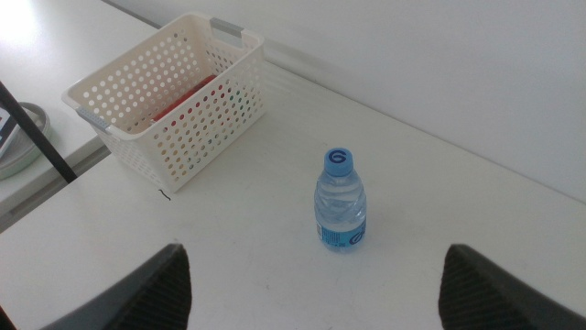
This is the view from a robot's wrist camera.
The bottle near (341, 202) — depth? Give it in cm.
47.5 cm

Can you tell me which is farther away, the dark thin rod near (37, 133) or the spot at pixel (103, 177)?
the spot at pixel (103, 177)

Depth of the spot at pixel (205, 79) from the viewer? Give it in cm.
79.8 cm

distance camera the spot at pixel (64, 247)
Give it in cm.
60.4 cm

